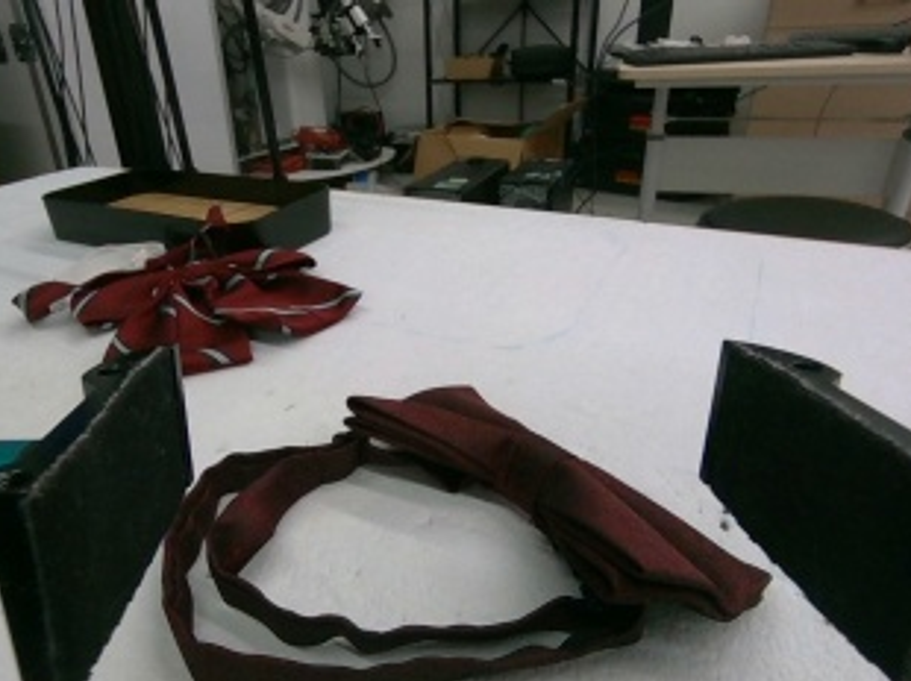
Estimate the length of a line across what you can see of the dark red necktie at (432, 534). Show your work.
Physical size: about 12.0 cm
Edge pixels: (165, 595), (629, 490)
Apparent size = sqrt((629 - 165)^2 + (595 - 490)^2) = 476 px
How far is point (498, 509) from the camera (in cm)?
18.9
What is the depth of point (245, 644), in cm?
15.3
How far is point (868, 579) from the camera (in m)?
0.070
